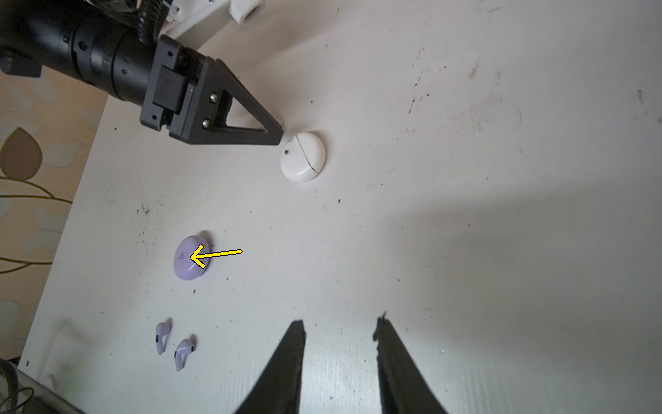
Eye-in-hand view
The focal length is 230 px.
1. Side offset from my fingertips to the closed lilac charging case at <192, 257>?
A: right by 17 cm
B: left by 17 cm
B
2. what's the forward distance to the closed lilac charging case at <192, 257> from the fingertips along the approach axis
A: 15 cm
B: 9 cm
A
